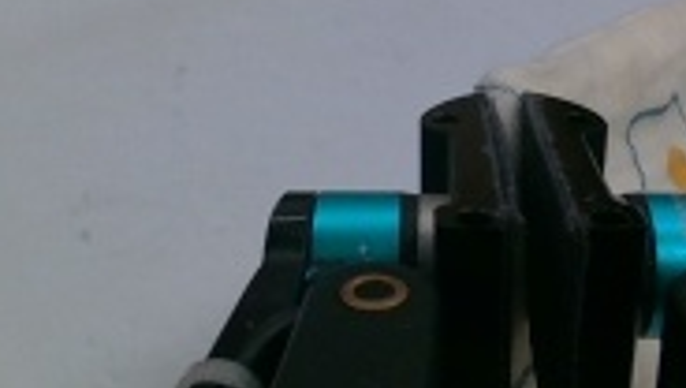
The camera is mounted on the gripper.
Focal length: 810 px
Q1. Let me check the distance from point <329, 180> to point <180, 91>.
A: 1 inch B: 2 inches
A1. B: 2 inches

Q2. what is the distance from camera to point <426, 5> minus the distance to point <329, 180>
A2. 2 inches

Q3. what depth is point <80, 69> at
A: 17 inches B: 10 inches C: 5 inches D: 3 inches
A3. B: 10 inches

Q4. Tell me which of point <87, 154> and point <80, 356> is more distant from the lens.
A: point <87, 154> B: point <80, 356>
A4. A: point <87, 154>

